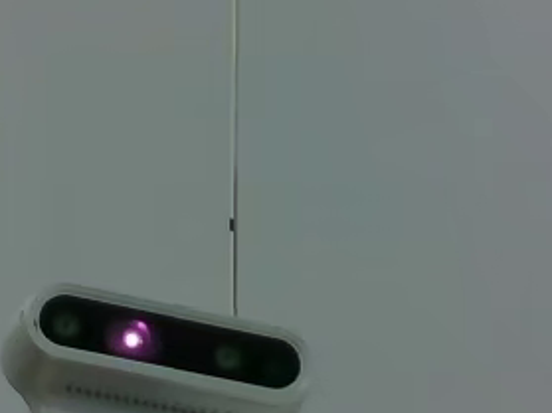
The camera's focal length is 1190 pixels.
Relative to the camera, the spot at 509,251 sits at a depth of 74.4 cm.
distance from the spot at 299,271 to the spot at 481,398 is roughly 13.7 cm
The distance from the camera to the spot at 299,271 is 74.3 cm.
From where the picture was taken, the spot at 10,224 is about 73.9 cm away.
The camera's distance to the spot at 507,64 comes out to 74.0 cm.
